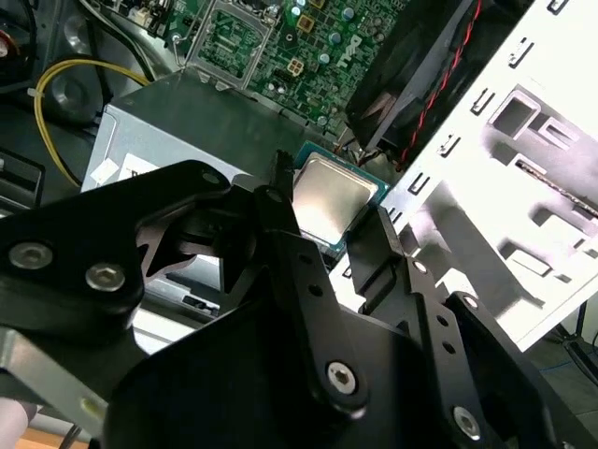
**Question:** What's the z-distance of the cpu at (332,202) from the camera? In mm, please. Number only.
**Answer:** 150

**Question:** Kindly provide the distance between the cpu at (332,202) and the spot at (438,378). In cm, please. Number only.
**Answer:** 8.6

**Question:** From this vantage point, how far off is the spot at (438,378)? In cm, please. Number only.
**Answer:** 7.6

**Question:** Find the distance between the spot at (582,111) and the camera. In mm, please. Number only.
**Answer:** 320

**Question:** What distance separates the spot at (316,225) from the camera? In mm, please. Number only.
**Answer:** 156

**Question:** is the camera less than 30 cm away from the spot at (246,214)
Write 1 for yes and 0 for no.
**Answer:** 1

